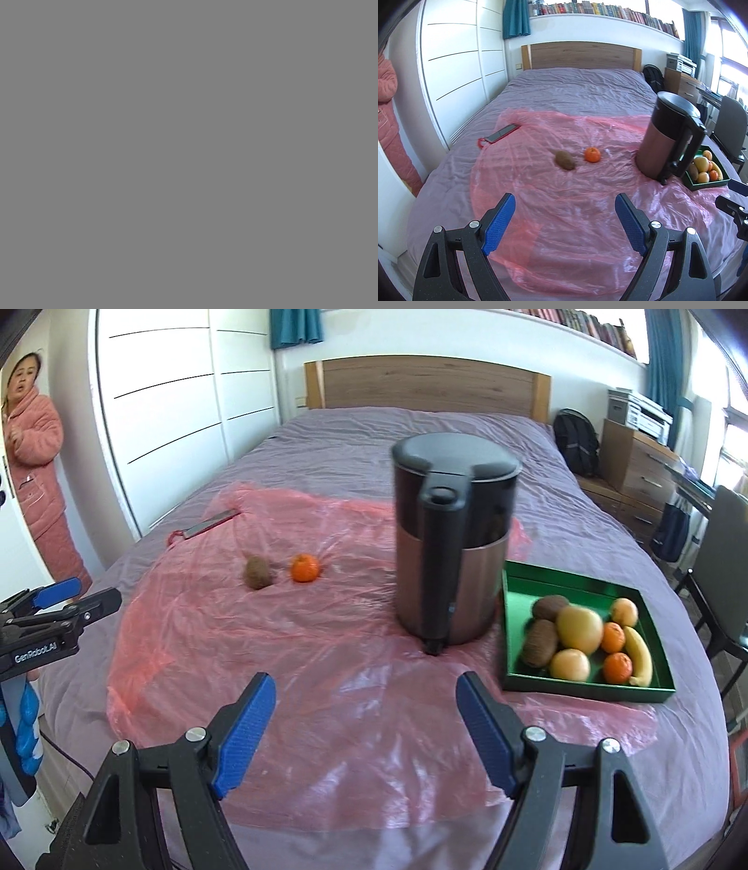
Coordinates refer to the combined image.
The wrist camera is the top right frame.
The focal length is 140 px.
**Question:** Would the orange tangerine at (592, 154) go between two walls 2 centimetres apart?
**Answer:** no

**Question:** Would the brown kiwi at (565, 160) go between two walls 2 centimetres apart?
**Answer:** no

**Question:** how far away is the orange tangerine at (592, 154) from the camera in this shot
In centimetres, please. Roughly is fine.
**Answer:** 41

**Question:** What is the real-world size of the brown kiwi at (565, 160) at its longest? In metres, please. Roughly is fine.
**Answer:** 0.07

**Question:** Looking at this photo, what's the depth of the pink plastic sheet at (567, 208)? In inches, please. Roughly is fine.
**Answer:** 12

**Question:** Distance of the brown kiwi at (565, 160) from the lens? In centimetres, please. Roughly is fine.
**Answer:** 40

